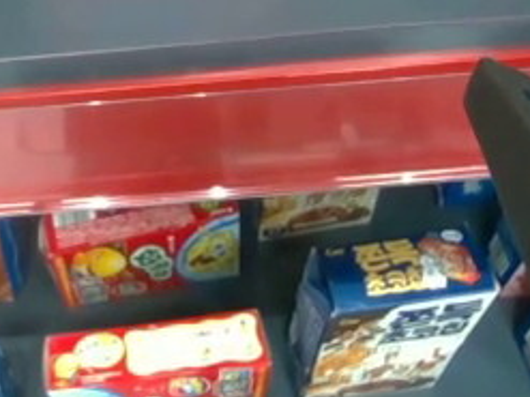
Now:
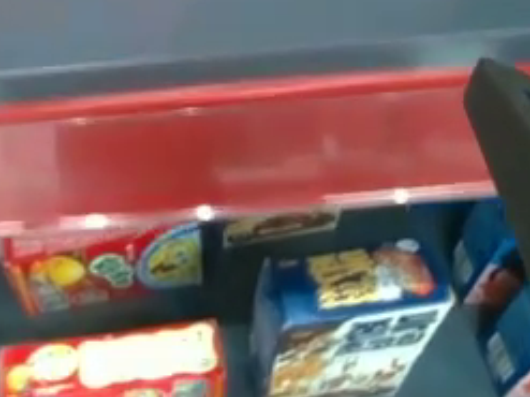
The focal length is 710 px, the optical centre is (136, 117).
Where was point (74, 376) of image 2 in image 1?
[121, 364]
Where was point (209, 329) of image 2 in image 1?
[251, 319]
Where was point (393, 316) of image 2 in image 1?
[439, 304]
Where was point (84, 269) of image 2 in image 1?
[125, 260]
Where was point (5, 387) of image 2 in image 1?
[53, 374]
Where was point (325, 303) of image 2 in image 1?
[372, 291]
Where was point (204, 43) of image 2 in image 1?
[297, 24]
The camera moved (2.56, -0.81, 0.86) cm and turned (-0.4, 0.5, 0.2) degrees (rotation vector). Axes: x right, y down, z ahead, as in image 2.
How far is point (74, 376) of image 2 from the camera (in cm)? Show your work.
Match in image 1: (121, 364)
Lens distortion: small
Corrected for the turn = (121, 364) rotated by (0.4, -0.5, -0.2) degrees = (116, 359)
Disparity in x = 116 - 74 = 42 px
Pixels from centre = 116 - 136 = -20 px
Depth = (focal length * move right - pixels from centre * move ahead) / disparity = (710 * 2.56 - (-20) * 0.86) / 42 = (1817.6 - (-17.2)) / 42 = 1834.8 / 42 = 43.7 cm
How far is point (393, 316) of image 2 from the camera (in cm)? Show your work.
Match in image 1: (439, 304)
Lens distortion: small
Corrected for the turn = (439, 304) rotated by (0.4, -0.5, -0.2) degrees = (432, 297)
Disparity in x = 432 - 393 = 39 px
Pixels from centre = 432 - 136 = 296 px
Depth = (focal length * move right - pixels from centre * move ahead) / disparity = (710 * 2.56 - 296 * 0.86) / 39 = (1817.6 - 254.56) / 39 = 1563.04 / 39 = 40.1 cm
